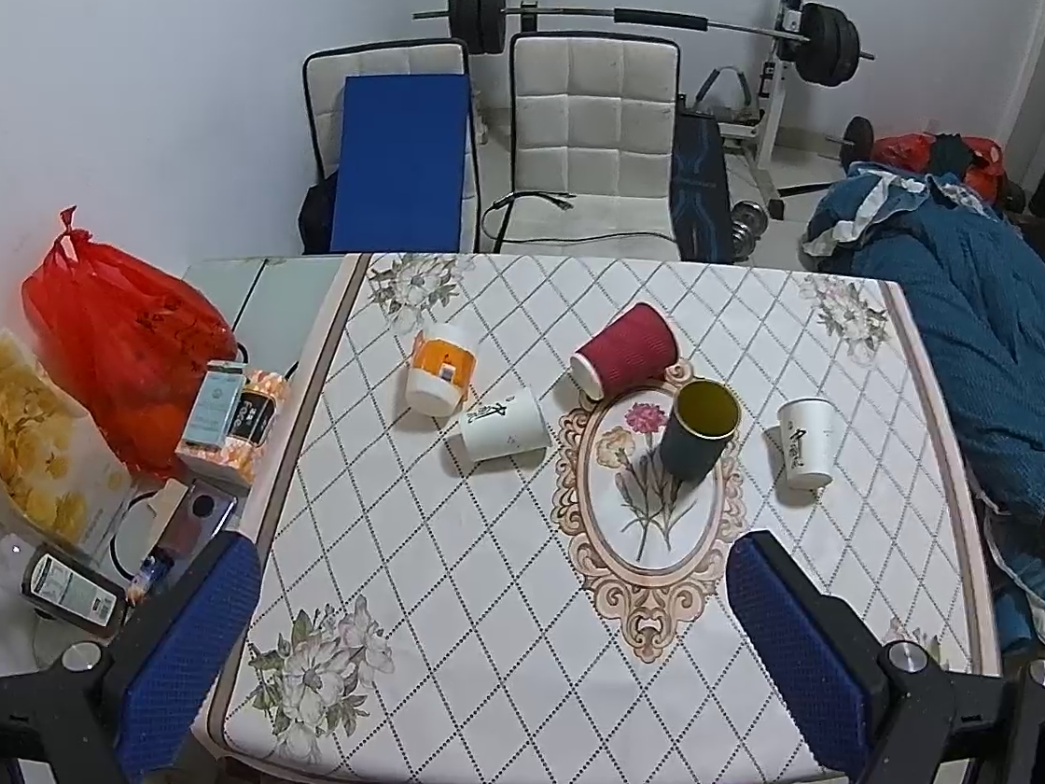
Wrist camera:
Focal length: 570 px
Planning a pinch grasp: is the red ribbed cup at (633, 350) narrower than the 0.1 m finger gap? Yes
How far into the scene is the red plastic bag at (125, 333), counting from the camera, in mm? It's about 586 mm away.
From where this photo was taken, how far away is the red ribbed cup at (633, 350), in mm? Maybe 649 mm.
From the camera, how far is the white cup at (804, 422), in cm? That's 58.1 cm.
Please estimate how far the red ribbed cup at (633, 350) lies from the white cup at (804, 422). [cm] About 22.0 cm apart.
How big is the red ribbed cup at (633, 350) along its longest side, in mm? It's 127 mm long.
